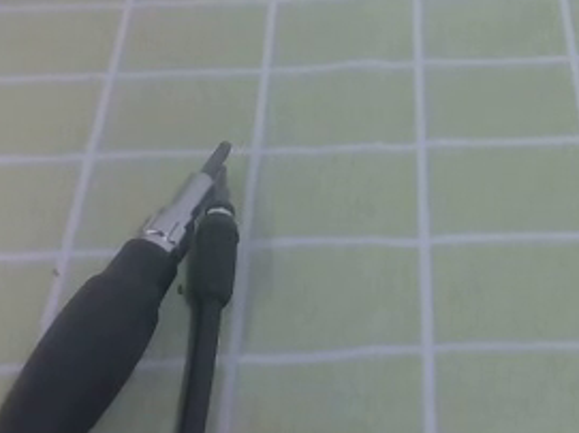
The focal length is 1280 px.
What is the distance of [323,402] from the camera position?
0.309m

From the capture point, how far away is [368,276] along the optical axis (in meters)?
0.339

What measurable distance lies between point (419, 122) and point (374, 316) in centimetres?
8.1

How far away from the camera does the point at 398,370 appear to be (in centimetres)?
31.4

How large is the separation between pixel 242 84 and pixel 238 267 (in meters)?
0.083

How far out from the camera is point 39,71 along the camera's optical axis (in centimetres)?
42.2

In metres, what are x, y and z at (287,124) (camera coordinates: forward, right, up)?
(0.391, -0.001, 0.028)

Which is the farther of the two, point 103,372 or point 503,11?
point 503,11

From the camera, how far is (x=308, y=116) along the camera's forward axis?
393 mm

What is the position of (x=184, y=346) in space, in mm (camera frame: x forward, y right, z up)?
(326, -26, -33)

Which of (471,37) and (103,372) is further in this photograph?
(471,37)

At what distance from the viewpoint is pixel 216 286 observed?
1.083 feet

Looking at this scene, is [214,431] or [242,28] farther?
[242,28]

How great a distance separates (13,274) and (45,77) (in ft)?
0.291

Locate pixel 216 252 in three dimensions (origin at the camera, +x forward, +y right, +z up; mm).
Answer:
(339, -19, -10)

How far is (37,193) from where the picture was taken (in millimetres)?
378

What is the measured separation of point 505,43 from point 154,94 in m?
0.113

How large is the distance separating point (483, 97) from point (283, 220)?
8.0 cm

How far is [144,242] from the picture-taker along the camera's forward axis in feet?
1.104

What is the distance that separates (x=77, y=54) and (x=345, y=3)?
0.294ft

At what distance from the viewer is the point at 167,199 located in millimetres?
371
